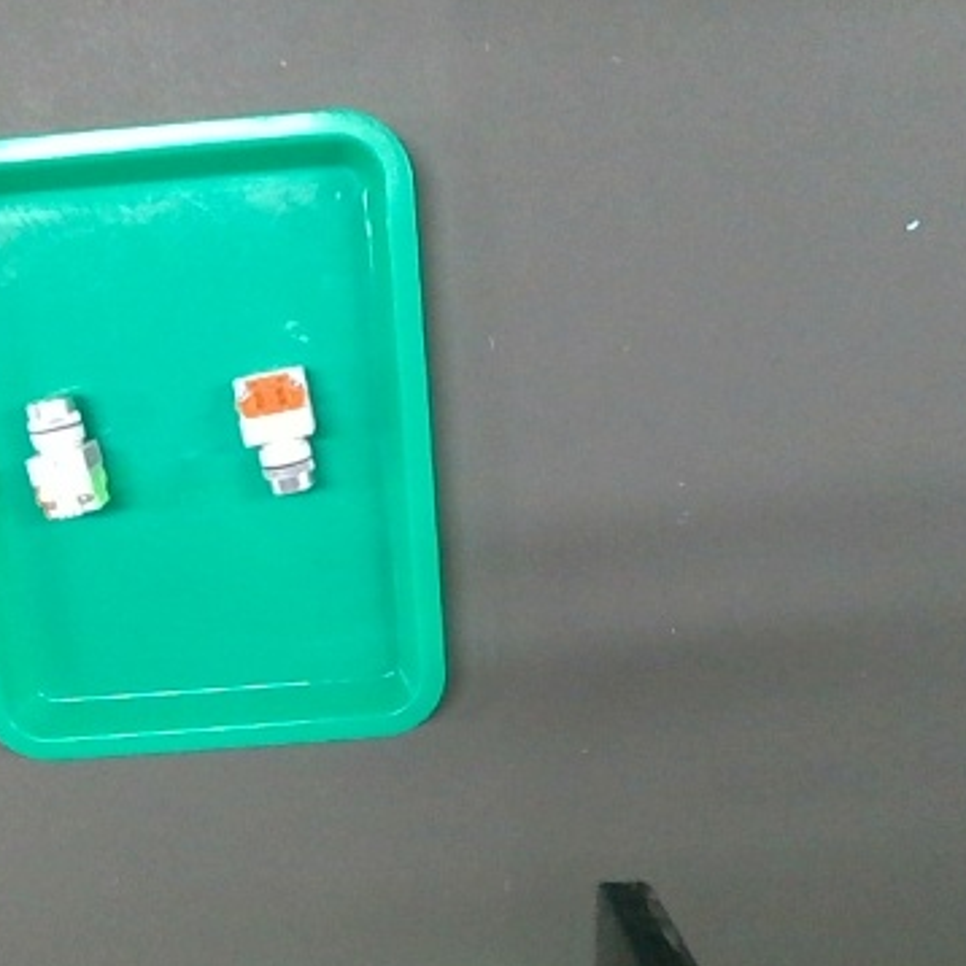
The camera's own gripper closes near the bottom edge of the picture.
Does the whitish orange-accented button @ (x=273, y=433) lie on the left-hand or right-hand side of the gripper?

left

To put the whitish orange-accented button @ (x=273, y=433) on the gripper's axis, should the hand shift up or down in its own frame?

up

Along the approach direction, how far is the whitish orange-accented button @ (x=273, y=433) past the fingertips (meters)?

0.387 meters

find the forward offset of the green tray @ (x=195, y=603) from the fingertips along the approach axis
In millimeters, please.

436 millimeters

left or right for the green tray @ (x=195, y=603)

left

